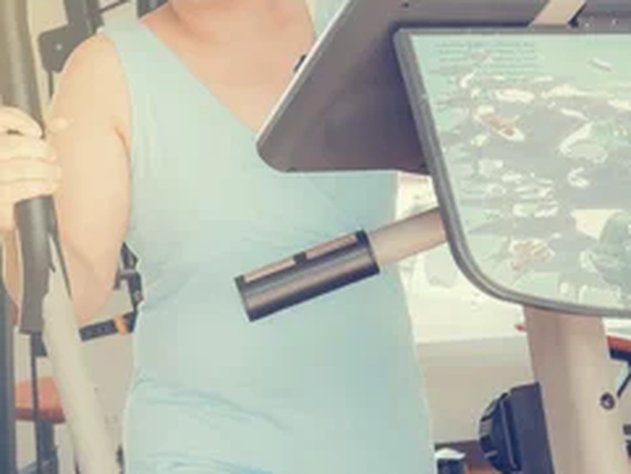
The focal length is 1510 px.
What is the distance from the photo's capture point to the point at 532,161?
2.87 feet

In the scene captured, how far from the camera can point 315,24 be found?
4.89 ft

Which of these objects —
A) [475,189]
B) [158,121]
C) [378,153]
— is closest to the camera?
[475,189]

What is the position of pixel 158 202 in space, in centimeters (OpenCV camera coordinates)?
(-14, -3, 134)

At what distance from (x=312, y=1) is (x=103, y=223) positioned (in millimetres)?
335

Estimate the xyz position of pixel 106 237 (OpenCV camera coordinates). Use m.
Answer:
(-0.19, 0.00, 1.37)

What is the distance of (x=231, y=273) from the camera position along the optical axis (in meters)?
1.32

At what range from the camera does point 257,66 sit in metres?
1.42

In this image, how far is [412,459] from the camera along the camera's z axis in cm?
137

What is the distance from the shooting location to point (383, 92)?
3.07 feet

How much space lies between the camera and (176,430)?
4.25 ft

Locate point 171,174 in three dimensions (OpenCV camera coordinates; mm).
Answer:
(-128, -56, 1336)

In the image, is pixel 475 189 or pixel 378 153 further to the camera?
pixel 378 153

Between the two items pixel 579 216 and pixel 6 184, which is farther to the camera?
pixel 6 184

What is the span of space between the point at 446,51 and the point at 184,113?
0.52m

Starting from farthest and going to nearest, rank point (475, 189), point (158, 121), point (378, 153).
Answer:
point (158, 121) → point (378, 153) → point (475, 189)

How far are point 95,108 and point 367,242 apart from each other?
418 millimetres

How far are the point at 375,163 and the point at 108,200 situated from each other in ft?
1.29

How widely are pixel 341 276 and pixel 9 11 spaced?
0.29 m

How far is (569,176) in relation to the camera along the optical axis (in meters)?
0.88

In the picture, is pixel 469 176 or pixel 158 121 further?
pixel 158 121

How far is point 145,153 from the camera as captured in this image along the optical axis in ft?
4.40

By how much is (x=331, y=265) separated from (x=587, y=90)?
0.69 feet
